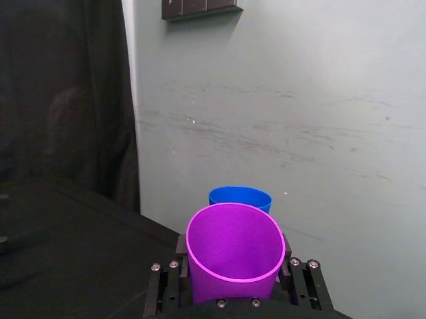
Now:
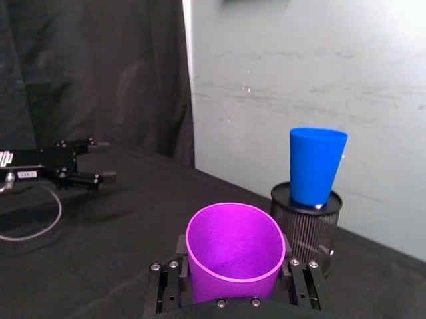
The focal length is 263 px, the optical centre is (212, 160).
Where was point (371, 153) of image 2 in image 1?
[311, 192]
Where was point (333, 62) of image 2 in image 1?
[274, 100]
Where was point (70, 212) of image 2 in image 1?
out of view
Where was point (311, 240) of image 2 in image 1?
out of view
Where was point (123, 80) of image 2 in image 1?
[54, 106]
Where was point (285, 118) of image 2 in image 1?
[230, 152]
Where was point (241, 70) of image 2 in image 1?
[185, 101]
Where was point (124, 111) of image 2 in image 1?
[55, 141]
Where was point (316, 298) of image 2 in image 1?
on the gripper
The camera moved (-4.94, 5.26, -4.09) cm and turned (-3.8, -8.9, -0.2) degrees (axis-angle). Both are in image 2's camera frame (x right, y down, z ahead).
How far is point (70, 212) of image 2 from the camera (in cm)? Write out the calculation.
Same point in image 1: out of view, so can't triangulate
Estimated depth: about 45.9 cm
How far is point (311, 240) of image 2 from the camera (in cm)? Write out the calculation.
Same point in image 1: out of view, so can't triangulate
Estimated depth: about 29.9 cm
